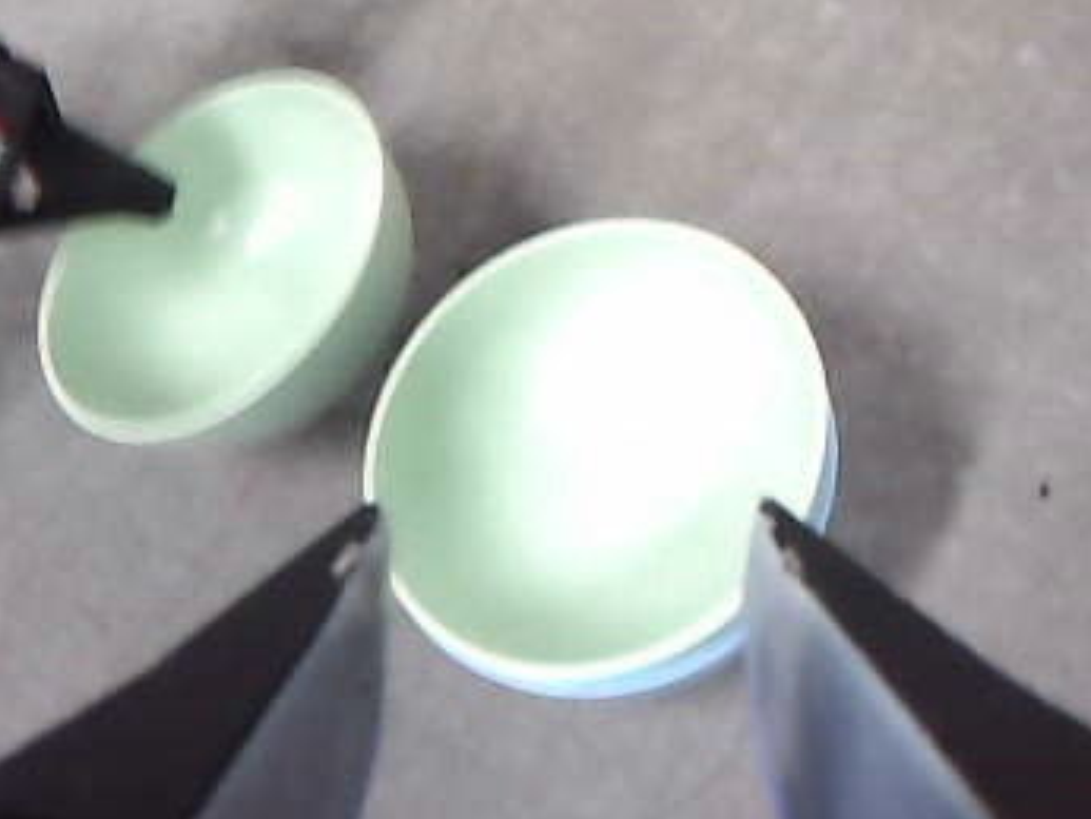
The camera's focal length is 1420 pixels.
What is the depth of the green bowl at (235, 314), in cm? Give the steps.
True size ≈ 13.8 cm
Edge pixels: (85, 425), (375, 134)
Size in the image = sqrt((375 - 85)^2 + (425 - 134)^2) = 411 px
Distance = focal length * true size / size in the image = 1420 * 13.8 / 411 = 47.7 cm
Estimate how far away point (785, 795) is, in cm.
11.6
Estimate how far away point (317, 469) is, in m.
0.493
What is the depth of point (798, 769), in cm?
11.2
